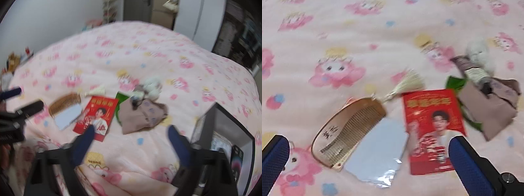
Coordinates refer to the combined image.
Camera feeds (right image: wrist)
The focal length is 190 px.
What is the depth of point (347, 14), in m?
0.414
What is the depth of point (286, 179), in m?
0.203
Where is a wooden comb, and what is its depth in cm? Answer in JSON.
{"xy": [345, 133], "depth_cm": 25.1}
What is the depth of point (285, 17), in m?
0.426
